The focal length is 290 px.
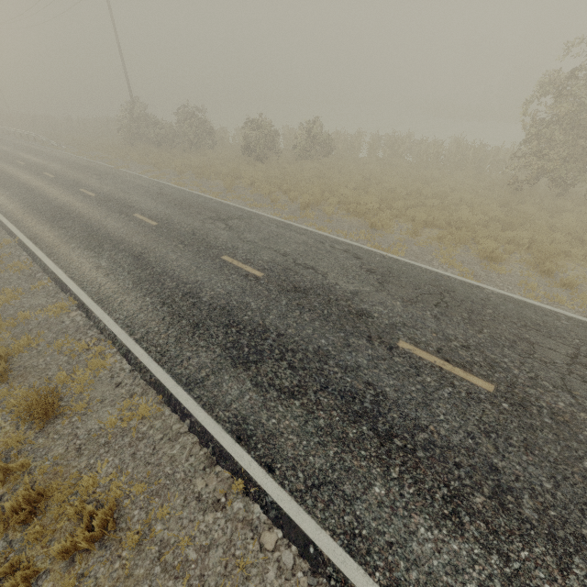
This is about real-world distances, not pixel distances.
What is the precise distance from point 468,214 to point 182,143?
2480 cm

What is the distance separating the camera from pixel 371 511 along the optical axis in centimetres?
381

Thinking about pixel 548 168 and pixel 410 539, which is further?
pixel 548 168

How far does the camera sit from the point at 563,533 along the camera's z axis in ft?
11.7

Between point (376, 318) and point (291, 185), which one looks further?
point (291, 185)

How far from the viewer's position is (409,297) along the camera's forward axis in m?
7.43

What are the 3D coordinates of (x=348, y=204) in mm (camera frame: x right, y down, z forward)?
(2572, -4144, 13602)

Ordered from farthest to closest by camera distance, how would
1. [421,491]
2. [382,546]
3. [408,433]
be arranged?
[408,433] > [421,491] > [382,546]

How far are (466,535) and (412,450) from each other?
1055 mm

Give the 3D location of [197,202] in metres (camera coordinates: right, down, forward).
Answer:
(-4.47, -4.26, 13.70)

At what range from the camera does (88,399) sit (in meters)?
5.46

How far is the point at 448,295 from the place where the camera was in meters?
7.52

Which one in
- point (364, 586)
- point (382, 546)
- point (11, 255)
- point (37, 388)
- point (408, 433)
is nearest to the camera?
point (364, 586)

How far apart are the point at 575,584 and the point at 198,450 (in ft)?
15.9

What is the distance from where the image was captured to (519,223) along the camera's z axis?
1101 centimetres

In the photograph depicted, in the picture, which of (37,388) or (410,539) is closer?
(410,539)

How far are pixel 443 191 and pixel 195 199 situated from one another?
1186cm

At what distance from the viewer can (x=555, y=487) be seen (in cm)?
394

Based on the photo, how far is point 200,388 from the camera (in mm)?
5410

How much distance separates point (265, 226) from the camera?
11336 mm
